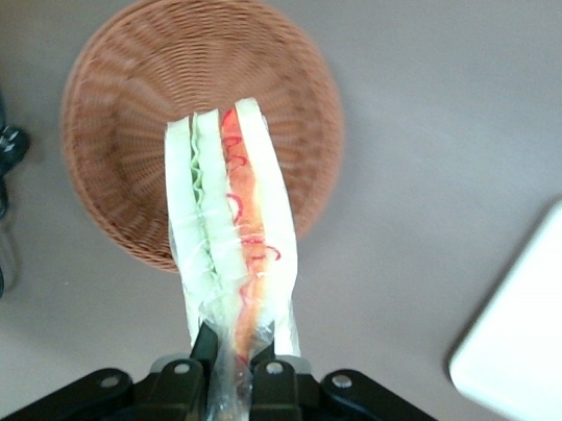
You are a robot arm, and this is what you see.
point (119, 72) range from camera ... 430 millimeters
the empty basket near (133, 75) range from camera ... 439 millimeters
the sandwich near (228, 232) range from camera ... 157 millimeters
